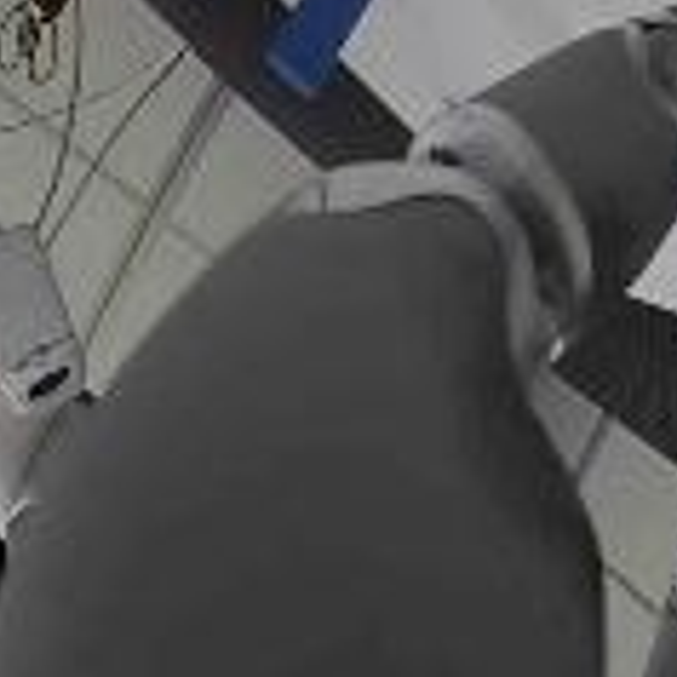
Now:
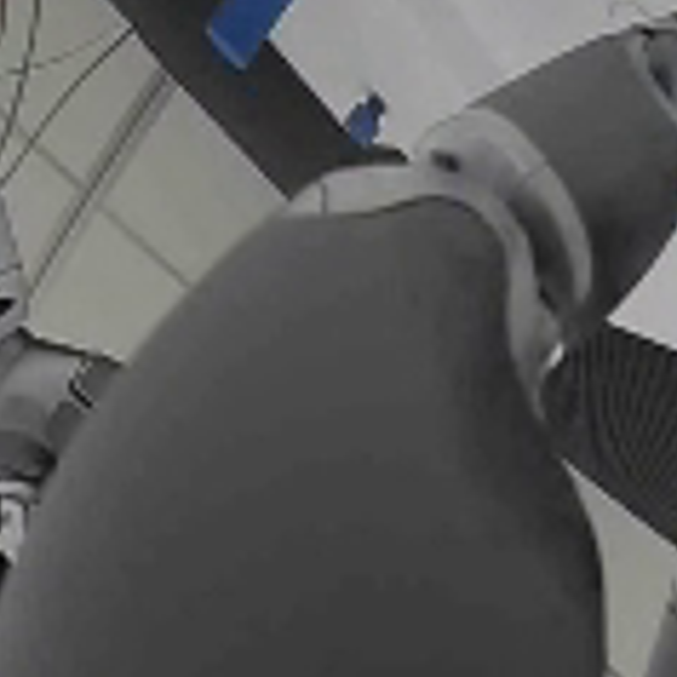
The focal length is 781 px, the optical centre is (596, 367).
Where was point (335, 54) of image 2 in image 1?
[416, 72]
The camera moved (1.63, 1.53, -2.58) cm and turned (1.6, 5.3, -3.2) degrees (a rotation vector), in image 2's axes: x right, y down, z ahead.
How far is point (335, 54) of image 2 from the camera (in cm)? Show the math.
Match in image 1: (416, 72)
Lens distortion: too large to triangulate
Depth by eye ≈ 26.8 cm
